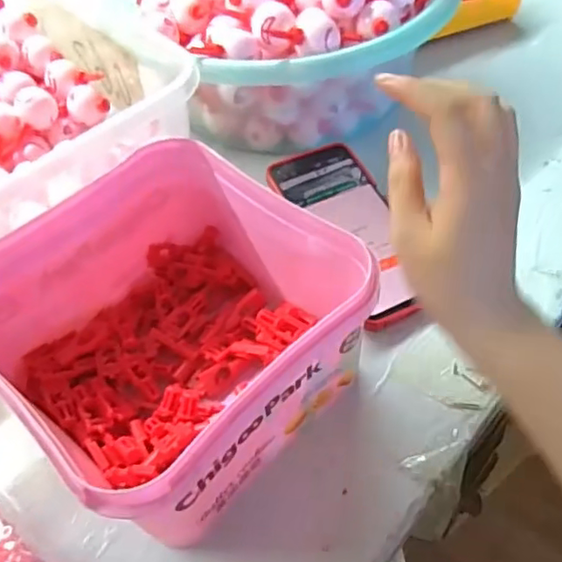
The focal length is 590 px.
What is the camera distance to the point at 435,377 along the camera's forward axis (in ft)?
1.286

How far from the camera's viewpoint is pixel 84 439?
362mm

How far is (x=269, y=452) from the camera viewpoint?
0.349 meters

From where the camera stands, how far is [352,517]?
13.36 inches

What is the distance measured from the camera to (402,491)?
0.347 metres

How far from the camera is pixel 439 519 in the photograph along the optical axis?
0.344m

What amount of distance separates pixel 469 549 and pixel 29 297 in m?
0.878

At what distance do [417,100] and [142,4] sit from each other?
383 mm

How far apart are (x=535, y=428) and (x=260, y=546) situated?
0.572 ft

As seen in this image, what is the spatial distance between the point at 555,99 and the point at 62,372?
51.3 centimetres

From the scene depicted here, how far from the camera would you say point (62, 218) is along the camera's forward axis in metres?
0.385

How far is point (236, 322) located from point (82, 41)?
304mm

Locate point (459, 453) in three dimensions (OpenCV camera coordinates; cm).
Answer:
(11.4, 11.0, 35.9)

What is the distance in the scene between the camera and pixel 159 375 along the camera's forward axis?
39.9 centimetres

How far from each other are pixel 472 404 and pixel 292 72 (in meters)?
0.277

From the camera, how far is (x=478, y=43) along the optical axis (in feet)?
2.161

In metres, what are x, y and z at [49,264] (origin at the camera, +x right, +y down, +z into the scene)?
(-0.149, -0.009, 0.392)

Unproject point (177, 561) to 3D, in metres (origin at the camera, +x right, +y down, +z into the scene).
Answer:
(-0.060, 0.166, 0.335)
